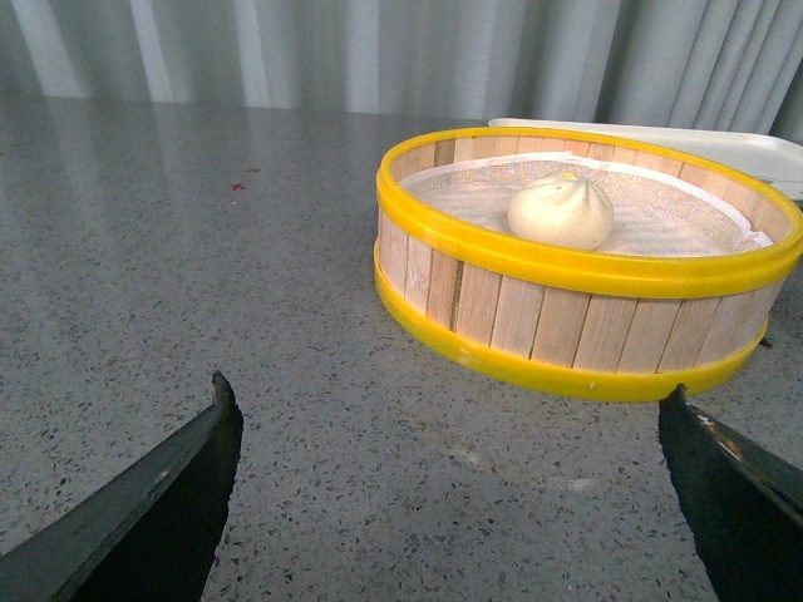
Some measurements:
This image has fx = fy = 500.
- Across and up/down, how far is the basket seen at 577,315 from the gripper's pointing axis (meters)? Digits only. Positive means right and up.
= +0.06, -0.03
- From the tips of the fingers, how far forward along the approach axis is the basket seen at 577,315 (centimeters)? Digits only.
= 9
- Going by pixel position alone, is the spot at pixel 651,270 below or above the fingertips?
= above
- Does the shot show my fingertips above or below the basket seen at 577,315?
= below
